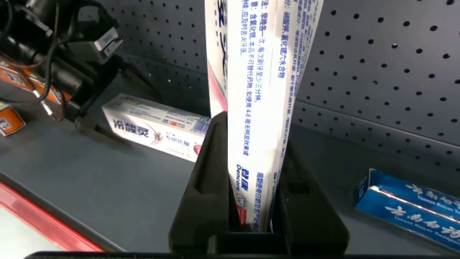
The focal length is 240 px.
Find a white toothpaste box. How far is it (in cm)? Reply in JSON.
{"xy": [159, 126], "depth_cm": 35.5}
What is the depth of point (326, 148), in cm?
37.9
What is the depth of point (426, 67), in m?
0.29
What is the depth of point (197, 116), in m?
0.35
